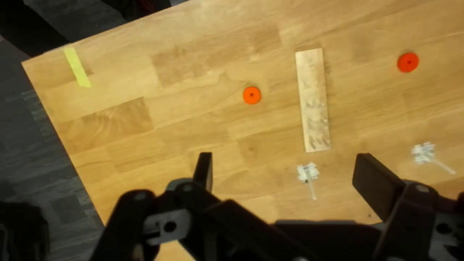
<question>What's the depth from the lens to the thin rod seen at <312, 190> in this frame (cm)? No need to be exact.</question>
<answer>The depth is 62 centimetres.</answer>
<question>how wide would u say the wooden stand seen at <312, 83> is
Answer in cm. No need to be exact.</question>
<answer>6 centimetres</answer>
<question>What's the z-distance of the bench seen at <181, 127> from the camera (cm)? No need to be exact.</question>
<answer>I'd say 60 centimetres.</answer>
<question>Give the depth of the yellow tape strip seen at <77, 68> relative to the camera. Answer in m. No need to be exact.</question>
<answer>Around 0.58 metres.</answer>
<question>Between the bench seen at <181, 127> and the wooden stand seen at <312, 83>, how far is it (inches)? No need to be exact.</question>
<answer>12 inches</answer>
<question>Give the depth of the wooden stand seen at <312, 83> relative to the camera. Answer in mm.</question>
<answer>About 547 millimetres from the camera.</answer>
